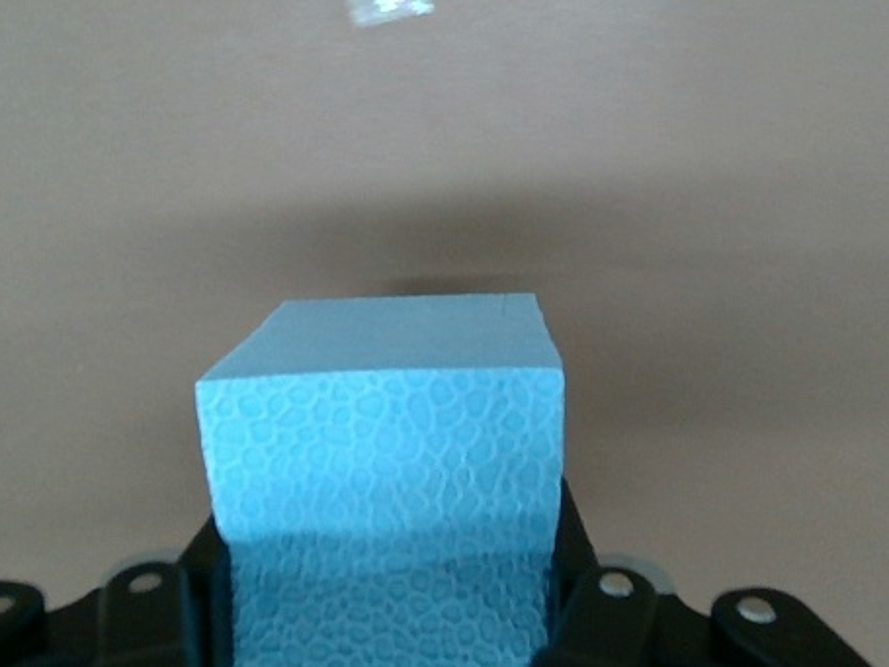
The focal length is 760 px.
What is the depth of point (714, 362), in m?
0.254
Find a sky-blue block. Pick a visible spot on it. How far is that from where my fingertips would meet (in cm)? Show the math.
Where the fingertips would meet: at (402, 510), depth ≈ 16.4 cm
Sky-blue block: at (385, 431), depth ≈ 12.4 cm
Ahead = object depth − fingertip depth = 12.4 − 16.4 = -4.0 cm
Right of the fingertips ≈ 0.0 cm
Down from the fingertips ≈ -2.8 cm
Distance = √(ahead² + right² + down²) = √((-4.0)² + 0.0² + (-2.8)²) = 4.9 cm
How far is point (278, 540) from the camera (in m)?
0.127
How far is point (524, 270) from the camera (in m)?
0.251
